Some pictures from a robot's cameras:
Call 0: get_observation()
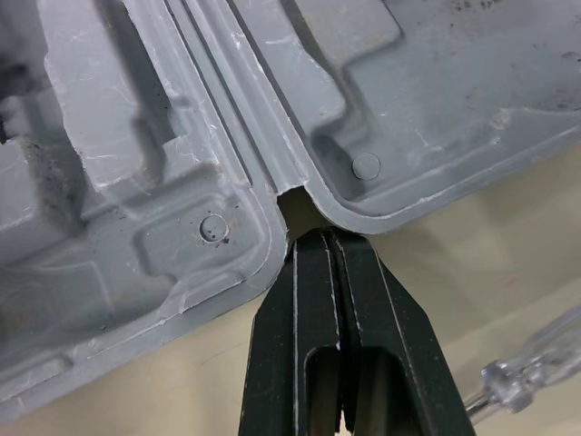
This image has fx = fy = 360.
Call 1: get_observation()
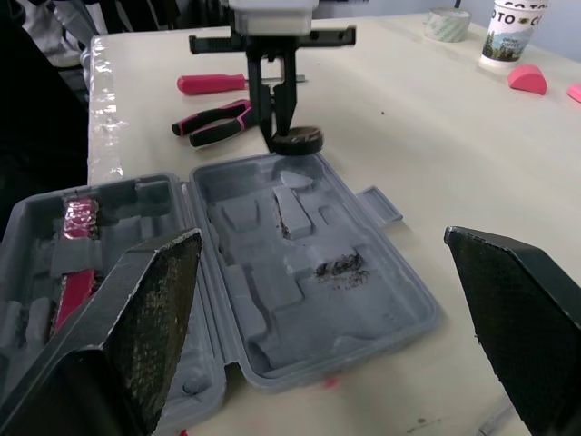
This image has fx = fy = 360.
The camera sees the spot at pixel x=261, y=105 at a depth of 262 millimetres.
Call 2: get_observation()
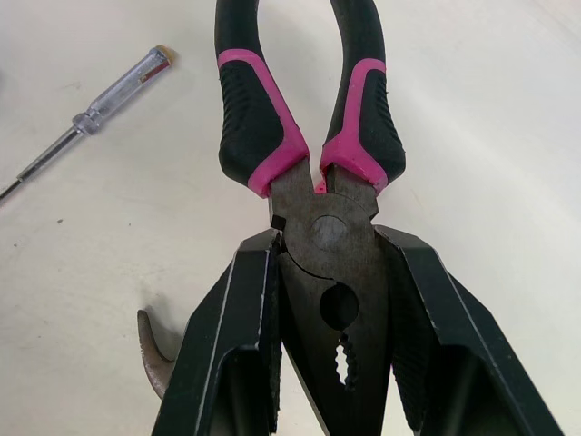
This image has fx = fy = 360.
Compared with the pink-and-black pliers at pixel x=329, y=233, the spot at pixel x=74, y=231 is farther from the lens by 94 millimetres.
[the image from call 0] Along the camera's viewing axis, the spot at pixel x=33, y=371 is 82 millimetres out.
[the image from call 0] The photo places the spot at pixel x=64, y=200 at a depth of 96 millimetres.
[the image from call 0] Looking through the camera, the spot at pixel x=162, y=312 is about 84 millimetres away.
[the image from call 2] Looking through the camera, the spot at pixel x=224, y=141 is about 92 millimetres away.
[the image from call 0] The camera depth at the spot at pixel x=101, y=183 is 89 millimetres.
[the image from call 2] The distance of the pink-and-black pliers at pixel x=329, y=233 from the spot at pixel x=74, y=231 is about 150 millimetres.
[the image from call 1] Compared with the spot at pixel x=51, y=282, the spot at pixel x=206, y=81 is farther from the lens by 227 millimetres.
